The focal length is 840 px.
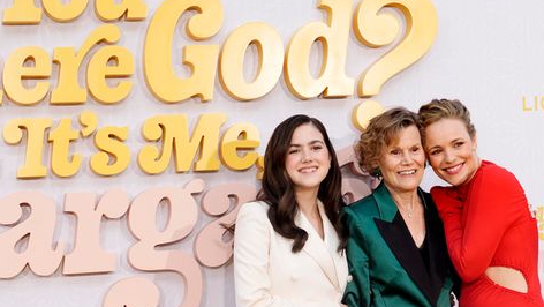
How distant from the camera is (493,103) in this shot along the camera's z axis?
2990 millimetres

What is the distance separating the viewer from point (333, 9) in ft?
9.18

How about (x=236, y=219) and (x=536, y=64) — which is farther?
(x=536, y=64)

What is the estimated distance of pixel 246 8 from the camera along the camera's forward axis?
9.10 ft

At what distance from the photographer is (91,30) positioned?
2650mm

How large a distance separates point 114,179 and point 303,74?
709 mm

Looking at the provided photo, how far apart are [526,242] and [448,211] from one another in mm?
232

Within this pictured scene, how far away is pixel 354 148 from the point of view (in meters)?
2.62

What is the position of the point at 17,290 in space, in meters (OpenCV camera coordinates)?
(-0.80, 0.43, 2.58)

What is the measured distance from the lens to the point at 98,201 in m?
2.63

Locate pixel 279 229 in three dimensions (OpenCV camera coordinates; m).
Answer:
(0.02, 0.21, 2.32)

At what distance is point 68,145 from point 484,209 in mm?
1269

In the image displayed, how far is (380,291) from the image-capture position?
7.72ft

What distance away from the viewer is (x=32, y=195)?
257 cm

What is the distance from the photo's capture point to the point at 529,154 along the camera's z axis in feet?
9.93

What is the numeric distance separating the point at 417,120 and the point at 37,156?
1.17m

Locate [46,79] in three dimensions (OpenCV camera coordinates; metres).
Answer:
(-0.71, -0.24, 2.62)

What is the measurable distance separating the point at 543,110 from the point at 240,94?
1.11m

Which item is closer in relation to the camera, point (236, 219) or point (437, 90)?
point (236, 219)

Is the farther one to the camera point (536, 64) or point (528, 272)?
point (536, 64)

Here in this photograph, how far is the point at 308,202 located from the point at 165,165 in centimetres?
51
